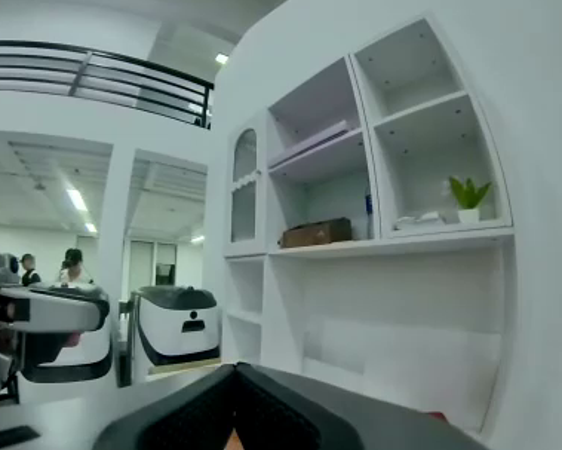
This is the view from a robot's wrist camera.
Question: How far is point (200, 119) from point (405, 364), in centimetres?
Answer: 314.0 centimetres

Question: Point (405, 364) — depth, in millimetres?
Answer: 600 millimetres

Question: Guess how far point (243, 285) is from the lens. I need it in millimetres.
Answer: 1045 millimetres

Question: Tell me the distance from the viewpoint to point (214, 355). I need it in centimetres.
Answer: 136.5 centimetres

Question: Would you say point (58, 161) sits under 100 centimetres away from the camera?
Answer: no

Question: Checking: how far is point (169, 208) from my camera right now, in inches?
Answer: 147.2 inches

